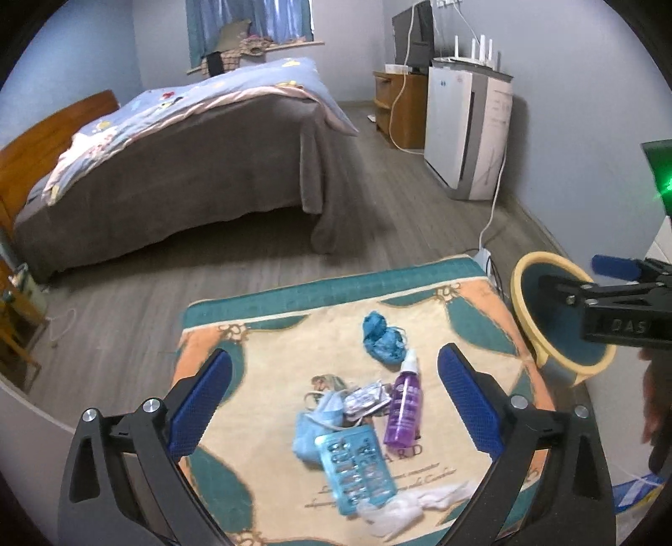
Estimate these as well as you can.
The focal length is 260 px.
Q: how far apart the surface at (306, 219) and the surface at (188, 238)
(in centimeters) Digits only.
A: 49.8
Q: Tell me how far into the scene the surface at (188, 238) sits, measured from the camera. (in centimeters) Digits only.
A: 92.9
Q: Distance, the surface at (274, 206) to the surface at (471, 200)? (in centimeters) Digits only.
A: 84.5
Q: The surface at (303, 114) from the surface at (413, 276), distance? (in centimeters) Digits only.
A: 48.5
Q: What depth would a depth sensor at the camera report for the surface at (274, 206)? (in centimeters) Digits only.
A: 72.7
